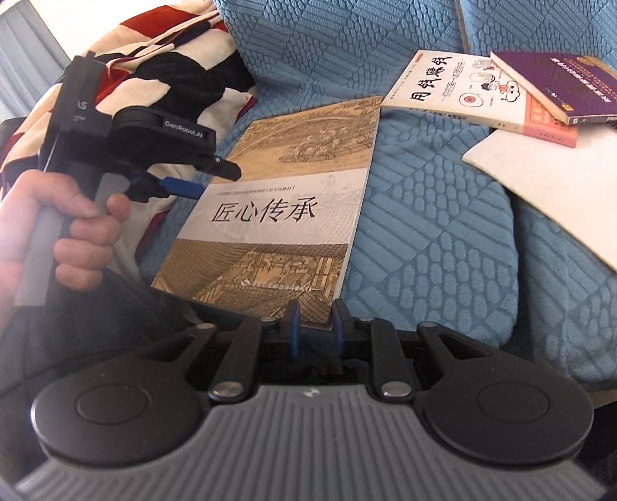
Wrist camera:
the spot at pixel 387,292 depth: 15.6 cm
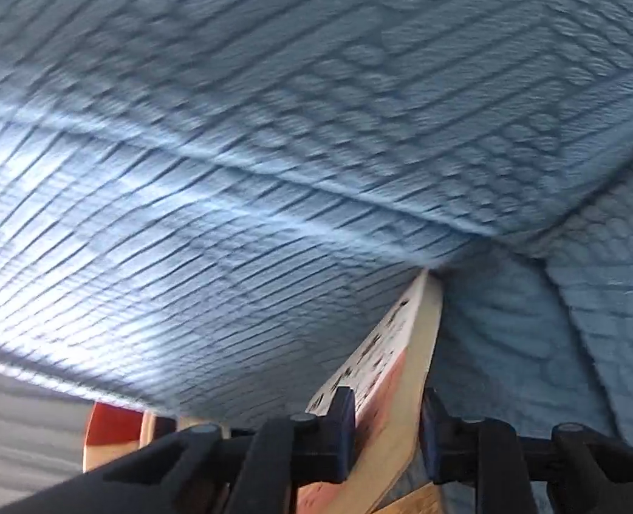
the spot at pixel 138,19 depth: 13.9 cm
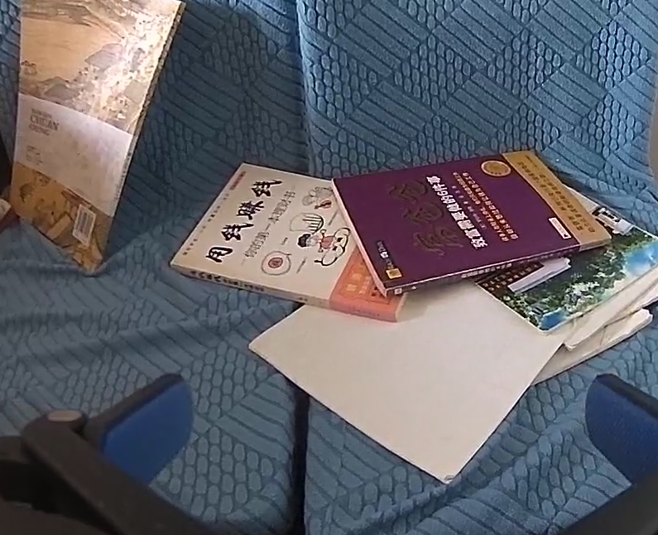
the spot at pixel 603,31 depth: 47.2 cm
